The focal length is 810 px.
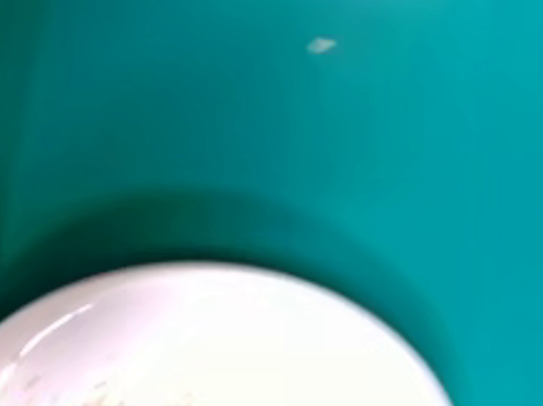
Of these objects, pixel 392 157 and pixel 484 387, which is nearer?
pixel 392 157

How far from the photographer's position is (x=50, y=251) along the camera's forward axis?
10.01 inches

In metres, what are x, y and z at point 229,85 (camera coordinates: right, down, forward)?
(-0.012, -0.034, 0.241)

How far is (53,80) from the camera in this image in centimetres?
23.8

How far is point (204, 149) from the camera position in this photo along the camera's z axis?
247 mm

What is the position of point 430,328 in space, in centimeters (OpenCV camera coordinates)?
(5.4, 4.3, 27.1)

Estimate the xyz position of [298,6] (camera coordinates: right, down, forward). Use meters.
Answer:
(0.008, -0.055, 0.236)

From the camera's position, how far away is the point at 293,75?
242 mm

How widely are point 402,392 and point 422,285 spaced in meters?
0.036

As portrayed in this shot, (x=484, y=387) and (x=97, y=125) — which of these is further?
(x=484, y=387)

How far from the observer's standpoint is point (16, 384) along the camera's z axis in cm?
26.2

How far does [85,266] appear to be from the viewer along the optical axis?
0.841ft

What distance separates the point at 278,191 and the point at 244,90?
0.108ft

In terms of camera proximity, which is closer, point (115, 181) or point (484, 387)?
point (115, 181)

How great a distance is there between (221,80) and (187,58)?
0.012 m

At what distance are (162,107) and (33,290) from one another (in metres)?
0.073

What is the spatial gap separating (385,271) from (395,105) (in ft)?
0.178

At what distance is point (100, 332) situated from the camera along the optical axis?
0.843 feet

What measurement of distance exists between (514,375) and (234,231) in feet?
0.370

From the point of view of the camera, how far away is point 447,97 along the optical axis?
0.246 meters

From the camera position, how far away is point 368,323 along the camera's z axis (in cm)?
24.8
